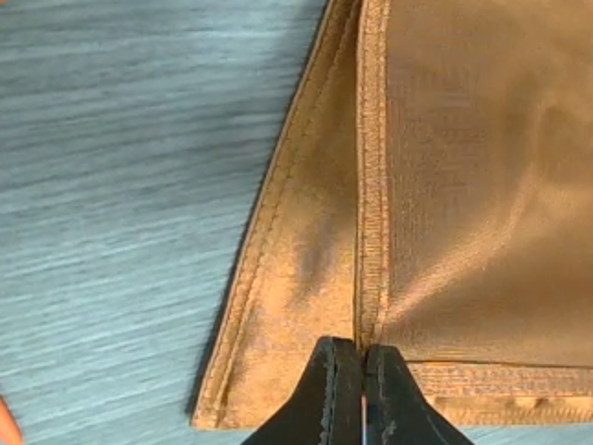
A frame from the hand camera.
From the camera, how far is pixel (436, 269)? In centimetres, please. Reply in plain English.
The distance between the lens and pixel (436, 269) is 20.3 cm.
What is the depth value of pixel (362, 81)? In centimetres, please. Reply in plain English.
The camera sees pixel (362, 81) at a depth of 18.0 cm.
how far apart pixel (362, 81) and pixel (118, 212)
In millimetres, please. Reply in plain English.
Measured in 3D, the distance from pixel (362, 81) to pixel (118, 212) is 67 mm.
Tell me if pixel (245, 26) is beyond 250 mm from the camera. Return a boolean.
false
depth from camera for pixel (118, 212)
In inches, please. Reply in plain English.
From the lens, pixel (118, 212) is about 6.8 in away.
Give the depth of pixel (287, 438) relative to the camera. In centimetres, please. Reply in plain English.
The estimated depth of pixel (287, 438) from the camera is 9.0 cm.
